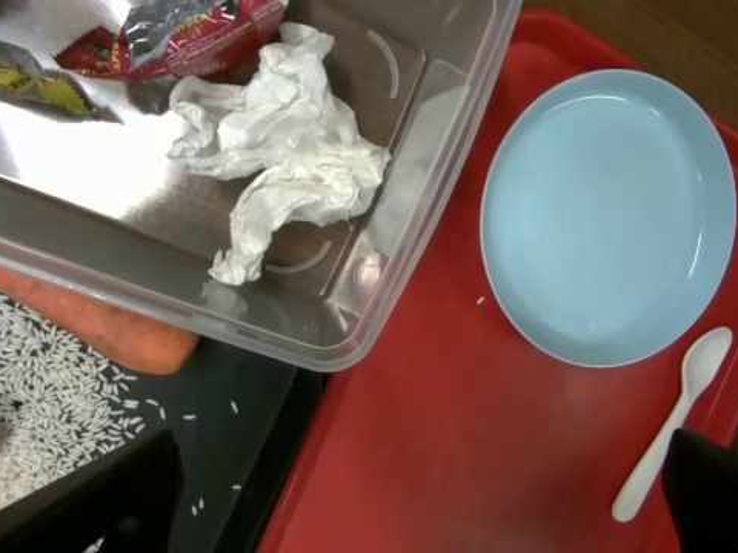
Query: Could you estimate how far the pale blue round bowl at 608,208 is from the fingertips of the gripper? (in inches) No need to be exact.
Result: 11 inches
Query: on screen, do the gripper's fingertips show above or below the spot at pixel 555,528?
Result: above
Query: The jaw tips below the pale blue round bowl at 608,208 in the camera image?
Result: yes
